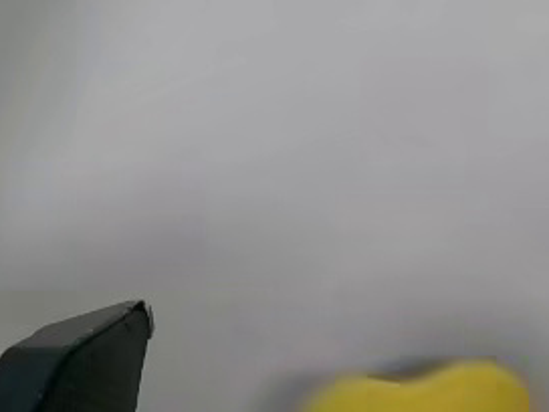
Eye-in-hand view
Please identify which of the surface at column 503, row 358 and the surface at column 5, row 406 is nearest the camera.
The surface at column 5, row 406
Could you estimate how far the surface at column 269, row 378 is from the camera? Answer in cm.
14.6 centimeters
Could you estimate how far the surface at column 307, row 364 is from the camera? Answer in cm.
14.8 centimeters
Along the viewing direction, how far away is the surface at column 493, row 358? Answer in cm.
14.3 centimeters
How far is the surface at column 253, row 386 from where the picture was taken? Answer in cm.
14.5 centimeters
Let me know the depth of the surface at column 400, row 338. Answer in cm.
14.9 centimeters
